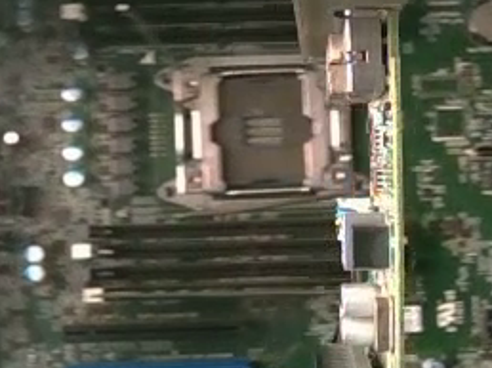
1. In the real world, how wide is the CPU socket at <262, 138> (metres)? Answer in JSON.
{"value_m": 0.084}
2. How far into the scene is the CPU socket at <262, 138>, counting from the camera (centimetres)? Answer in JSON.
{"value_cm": 36.8}
